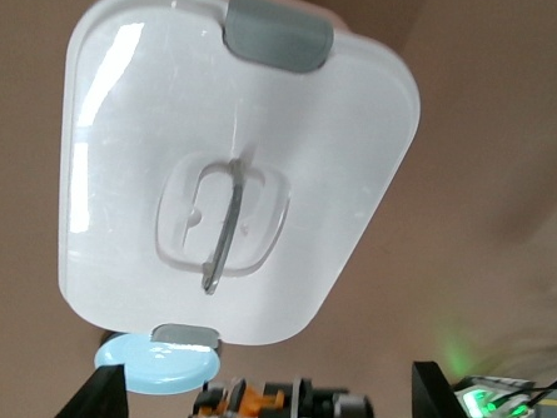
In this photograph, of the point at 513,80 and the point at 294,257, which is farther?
the point at 513,80

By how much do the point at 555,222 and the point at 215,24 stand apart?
560mm

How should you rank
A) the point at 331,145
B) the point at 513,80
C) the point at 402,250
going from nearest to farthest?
the point at 331,145 → the point at 513,80 → the point at 402,250

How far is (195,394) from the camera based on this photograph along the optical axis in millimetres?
865

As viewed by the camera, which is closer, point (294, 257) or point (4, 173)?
point (294, 257)

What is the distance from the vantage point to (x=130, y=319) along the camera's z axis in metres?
0.453

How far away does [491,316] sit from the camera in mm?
772

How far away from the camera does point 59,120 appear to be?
484mm

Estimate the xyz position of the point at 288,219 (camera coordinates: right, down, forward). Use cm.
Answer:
(0.8, 0.8, 38.7)

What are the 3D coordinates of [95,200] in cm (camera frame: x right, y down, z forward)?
(-13.3, -0.6, 36.0)

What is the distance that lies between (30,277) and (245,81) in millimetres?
470

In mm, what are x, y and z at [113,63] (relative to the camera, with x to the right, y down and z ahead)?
(-98, -87, 290)

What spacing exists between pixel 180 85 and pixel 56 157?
0.887 ft

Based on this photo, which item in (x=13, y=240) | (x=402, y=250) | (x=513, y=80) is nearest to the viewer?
(x=513, y=80)

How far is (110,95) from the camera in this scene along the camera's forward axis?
30.4cm

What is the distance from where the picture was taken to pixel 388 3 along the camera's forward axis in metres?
0.429

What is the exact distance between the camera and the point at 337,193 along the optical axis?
14.63 inches

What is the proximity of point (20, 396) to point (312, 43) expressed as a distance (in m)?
0.806

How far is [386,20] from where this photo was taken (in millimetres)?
441

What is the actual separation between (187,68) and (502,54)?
33.8 cm

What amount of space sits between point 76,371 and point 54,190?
1.232 feet

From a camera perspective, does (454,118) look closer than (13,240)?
Yes

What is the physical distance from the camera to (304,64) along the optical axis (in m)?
0.297
